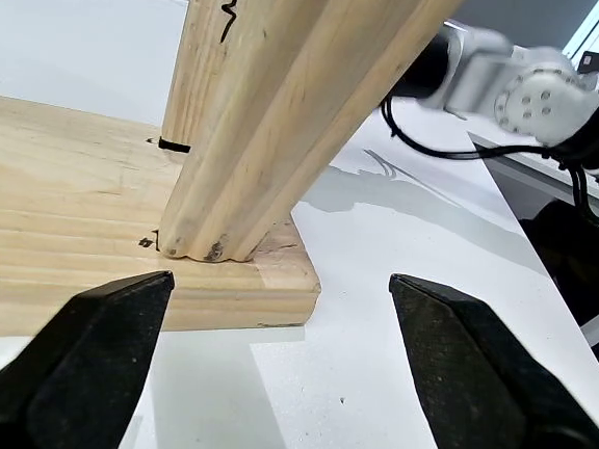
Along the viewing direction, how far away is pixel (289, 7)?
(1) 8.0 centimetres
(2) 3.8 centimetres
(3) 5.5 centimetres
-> (1)
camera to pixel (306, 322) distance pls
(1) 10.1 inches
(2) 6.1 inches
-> (2)
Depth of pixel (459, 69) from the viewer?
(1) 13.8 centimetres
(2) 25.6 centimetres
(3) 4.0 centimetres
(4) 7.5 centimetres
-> (2)
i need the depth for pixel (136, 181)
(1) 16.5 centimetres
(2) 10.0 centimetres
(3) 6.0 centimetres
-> (1)
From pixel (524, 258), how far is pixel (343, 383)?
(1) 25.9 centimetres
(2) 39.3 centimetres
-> (1)
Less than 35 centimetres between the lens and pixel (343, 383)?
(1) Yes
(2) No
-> (1)
